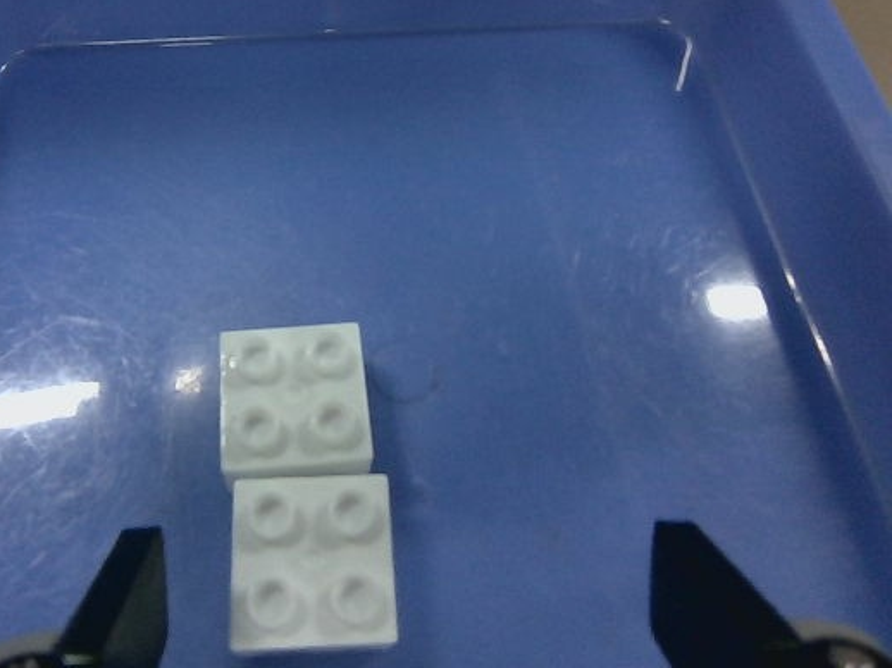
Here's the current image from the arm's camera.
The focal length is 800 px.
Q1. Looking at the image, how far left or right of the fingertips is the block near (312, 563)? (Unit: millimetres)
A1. 19 to the left

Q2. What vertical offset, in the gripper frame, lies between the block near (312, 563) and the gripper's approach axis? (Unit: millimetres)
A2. 7 down

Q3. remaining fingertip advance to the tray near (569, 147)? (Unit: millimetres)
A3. 103

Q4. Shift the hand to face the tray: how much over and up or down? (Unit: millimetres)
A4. 59 to the right, 84 up

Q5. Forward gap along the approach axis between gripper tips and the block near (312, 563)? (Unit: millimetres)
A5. 8

